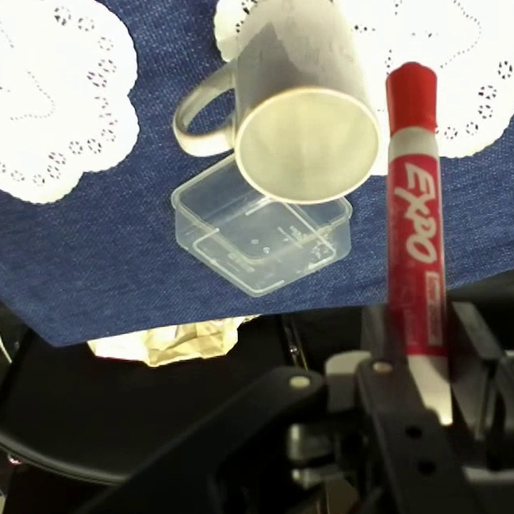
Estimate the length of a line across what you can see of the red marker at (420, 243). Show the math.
Real span: about 1.7 cm
Opposite edges: (388, 245), (442, 242)
Span in pixels = sqrt((442 - 388)^2 + (245 - 242)^2) = 54 px
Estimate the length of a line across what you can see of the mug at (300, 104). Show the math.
Real span: about 10.7 cm
Opposite edges: (244, 177), (352, 38)
Span in pixels = sqrt((352 - 244)^2 + (177 - 38)^2) = 176 px
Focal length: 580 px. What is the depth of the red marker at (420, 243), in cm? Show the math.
Depth = focal length * real span / span in pixels = 580 * 1.7 / 54 = 18.3 cm
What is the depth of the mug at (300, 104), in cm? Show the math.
Depth = focal length * real span / span in pixels = 580 * 10.7 / 176 = 35.3 cm
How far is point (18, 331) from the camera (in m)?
1.876
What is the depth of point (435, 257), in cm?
17.7
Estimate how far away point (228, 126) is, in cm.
34.9
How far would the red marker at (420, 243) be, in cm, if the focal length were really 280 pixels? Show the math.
Depth = focal length * real span / span in pixels = 280 * 1.7 / 54 = 8.8 cm
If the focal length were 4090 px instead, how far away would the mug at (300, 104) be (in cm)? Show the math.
Depth = focal length * real span / span in pixels = 4090 * 10.7 / 176 = 248.7 cm
